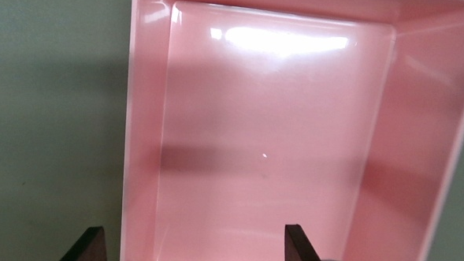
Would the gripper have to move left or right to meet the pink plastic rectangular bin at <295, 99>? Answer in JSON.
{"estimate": "right"}
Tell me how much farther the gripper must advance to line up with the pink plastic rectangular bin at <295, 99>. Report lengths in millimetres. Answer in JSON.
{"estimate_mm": 153}
